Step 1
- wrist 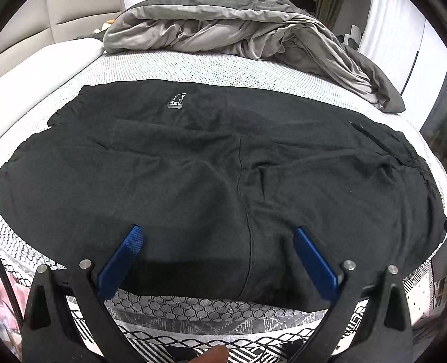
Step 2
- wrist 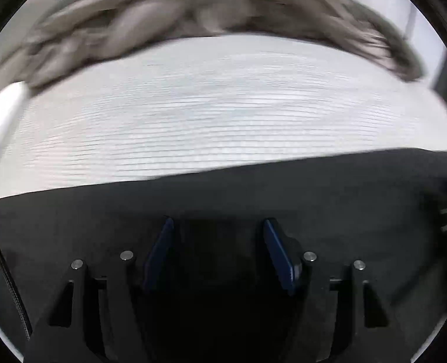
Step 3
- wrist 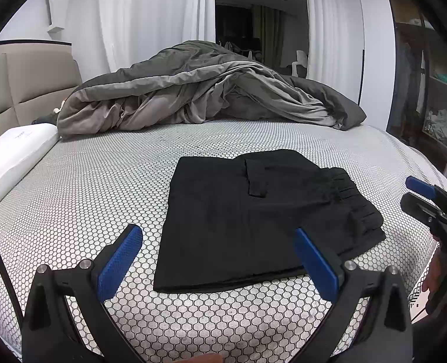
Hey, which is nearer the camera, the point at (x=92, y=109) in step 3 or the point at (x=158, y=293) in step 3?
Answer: The point at (x=158, y=293) in step 3
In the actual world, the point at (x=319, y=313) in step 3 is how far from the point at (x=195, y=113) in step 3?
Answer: 73 cm
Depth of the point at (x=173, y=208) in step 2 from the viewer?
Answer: 15 cm
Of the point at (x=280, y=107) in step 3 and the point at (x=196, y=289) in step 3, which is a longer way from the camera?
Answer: The point at (x=280, y=107) in step 3
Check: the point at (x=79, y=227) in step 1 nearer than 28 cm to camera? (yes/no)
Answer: Yes
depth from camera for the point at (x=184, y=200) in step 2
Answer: 15 cm
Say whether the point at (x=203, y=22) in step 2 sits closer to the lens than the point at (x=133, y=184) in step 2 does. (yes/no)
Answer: No
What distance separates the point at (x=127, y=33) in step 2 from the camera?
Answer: 30 cm
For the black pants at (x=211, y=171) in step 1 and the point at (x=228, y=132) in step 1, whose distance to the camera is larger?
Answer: The point at (x=228, y=132) in step 1
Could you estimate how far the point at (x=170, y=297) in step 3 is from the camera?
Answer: 17 cm
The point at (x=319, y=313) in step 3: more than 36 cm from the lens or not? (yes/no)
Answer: No
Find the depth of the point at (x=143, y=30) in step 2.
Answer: 31 cm
